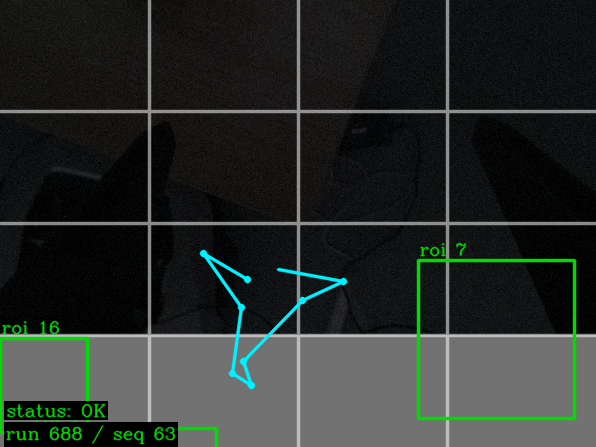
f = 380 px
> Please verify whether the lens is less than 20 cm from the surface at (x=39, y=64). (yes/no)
no
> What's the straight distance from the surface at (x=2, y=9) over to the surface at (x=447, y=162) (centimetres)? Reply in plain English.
The straight-line distance between the surface at (x=2, y=9) and the surface at (x=447, y=162) is 98.4 cm.
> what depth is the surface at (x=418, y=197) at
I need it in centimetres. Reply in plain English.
As far as I can tell, the surface at (x=418, y=197) is 103.7 cm from the camera.
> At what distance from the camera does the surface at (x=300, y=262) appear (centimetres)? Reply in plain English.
The surface at (x=300, y=262) lies at roughly 106.0 cm from the camera.
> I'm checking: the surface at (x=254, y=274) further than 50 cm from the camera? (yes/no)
yes
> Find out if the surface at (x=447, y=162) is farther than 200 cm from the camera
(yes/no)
no
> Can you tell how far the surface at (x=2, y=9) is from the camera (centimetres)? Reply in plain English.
Measured from the camera, the surface at (x=2, y=9) is 28.9 cm away.
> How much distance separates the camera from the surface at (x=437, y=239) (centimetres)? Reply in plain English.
The estimated depth of the surface at (x=437, y=239) from the camera is 104.9 cm.
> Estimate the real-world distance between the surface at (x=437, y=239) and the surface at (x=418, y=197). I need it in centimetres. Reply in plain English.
The 3D distance between the surface at (x=437, y=239) and the surface at (x=418, y=197) comes to 12.7 cm.
